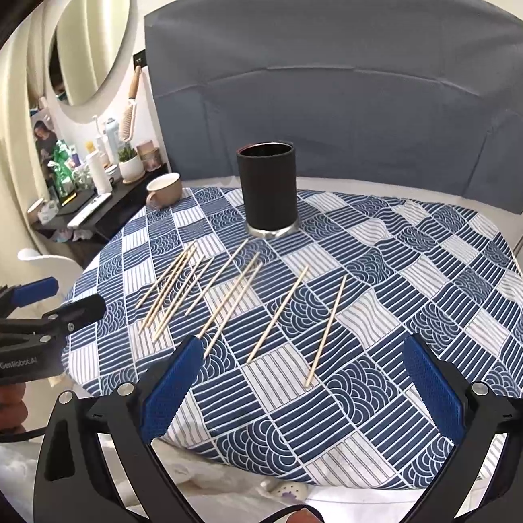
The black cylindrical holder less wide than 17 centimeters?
Yes.
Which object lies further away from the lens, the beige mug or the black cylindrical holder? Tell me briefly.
The beige mug.
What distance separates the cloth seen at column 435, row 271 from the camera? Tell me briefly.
Around 39.6 centimeters.
